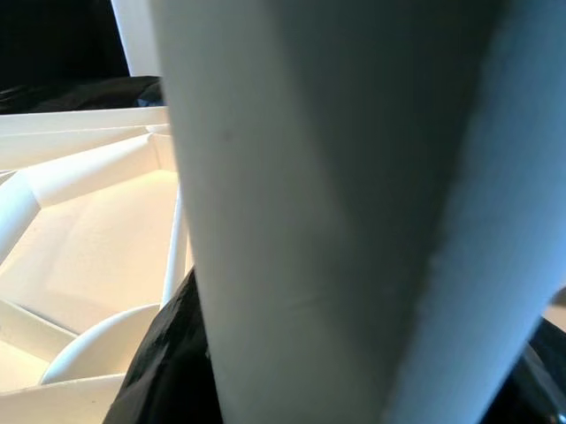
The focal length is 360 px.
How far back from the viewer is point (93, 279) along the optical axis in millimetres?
183

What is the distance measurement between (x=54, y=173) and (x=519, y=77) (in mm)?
280

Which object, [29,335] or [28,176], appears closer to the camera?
[29,335]

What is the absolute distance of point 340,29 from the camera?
0.040 metres

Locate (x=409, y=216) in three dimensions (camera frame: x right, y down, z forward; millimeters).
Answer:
(16, 1, 46)

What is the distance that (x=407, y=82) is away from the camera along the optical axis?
1.63 inches

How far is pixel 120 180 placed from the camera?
0.882ft

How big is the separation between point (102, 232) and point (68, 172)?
0.067m

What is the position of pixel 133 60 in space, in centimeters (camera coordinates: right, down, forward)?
(-23.0, -22.6, 55.7)

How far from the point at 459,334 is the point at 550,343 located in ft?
0.071

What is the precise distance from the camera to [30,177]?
0.246m

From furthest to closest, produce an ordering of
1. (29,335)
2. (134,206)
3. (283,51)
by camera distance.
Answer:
(134,206), (29,335), (283,51)

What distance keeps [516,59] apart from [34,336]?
0.187 metres

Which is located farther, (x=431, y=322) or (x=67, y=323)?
(x=67, y=323)

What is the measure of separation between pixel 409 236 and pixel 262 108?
0.025 meters

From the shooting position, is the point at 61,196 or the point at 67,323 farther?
the point at 61,196

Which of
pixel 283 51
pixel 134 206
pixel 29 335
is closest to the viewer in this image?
pixel 283 51

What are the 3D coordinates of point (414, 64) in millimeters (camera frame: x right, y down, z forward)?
(15, -16, 41)

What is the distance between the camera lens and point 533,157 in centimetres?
4.6

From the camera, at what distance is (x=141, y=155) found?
27.5 centimetres

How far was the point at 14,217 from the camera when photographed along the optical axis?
230mm

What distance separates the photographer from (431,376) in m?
0.055

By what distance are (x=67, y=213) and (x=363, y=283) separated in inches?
9.67
